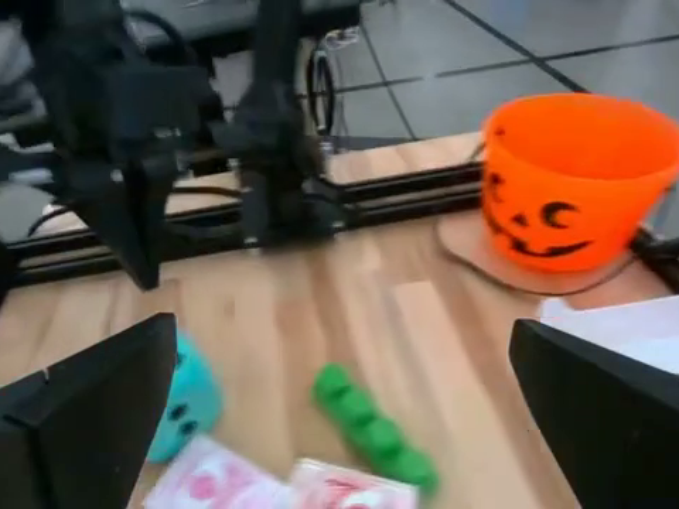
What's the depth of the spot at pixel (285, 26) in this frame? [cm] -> 45.0 cm
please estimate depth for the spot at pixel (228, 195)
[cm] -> 64.8 cm
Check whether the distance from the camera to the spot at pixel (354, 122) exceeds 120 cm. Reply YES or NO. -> YES
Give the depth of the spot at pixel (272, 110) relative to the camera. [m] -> 0.465 m
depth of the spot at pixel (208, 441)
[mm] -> 369 mm
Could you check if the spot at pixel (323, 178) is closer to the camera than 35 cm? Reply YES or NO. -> NO
